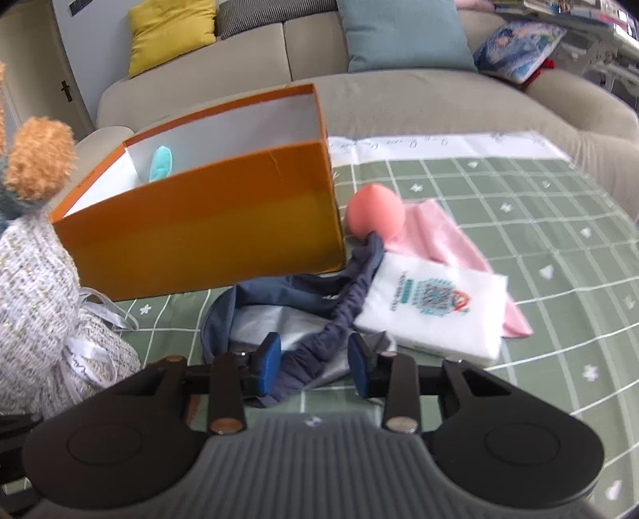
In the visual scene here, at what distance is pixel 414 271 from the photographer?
208mm

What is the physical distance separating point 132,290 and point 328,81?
0.747 meters

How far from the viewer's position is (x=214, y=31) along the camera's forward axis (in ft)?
2.859

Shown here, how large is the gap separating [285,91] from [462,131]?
31.5 cm

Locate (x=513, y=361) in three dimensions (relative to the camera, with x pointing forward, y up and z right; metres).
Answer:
(0.162, -0.061, 0.133)

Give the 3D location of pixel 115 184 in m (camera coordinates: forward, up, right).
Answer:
(0.324, 0.114, -0.268)

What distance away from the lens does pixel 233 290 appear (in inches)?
7.52

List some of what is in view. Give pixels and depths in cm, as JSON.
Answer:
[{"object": "green checked tablecloth", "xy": [539, 248], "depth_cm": 22.1}, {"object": "open orange box", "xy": [208, 216], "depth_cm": 19.9}, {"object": "pink ball", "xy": [374, 214], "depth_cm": 23.5}, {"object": "beige sofa", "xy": [399, 96], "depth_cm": 54.2}, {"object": "white tissue pack", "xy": [435, 308], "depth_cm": 18.3}, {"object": "pink cloth", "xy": [439, 236], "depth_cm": 24.2}]

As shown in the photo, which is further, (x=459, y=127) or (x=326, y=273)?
(x=459, y=127)

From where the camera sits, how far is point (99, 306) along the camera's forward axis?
0.668 ft

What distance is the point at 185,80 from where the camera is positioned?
927 mm

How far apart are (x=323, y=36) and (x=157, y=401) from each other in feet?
3.803

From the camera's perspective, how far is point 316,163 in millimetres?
177

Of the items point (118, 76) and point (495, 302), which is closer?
point (495, 302)

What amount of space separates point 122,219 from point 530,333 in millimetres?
315

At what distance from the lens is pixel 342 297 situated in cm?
19.3

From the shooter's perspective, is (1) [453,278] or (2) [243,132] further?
(2) [243,132]

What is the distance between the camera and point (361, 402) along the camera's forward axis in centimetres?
16.9
